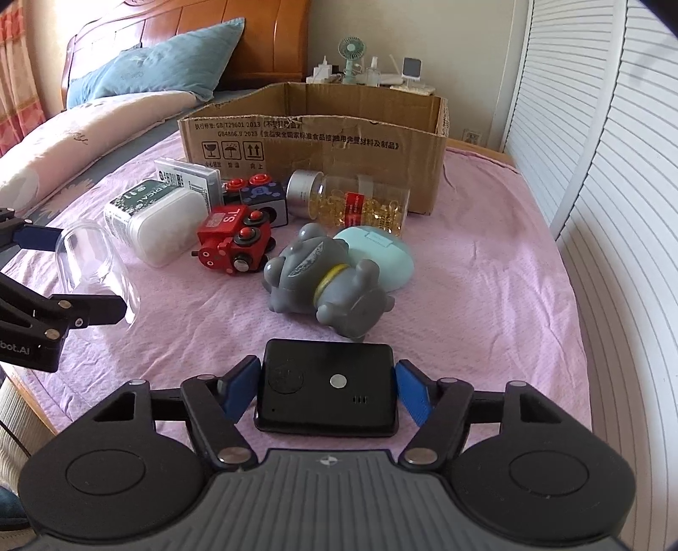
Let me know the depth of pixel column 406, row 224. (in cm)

roughly 25.8 cm

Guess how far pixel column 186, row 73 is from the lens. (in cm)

roughly 82.8 cm

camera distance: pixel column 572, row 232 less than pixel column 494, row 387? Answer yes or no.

no

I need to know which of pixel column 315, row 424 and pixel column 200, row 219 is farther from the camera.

pixel column 200, row 219

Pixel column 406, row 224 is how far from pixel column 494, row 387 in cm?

roughly 15.5 cm

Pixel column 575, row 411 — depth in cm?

roughly 13.6 cm

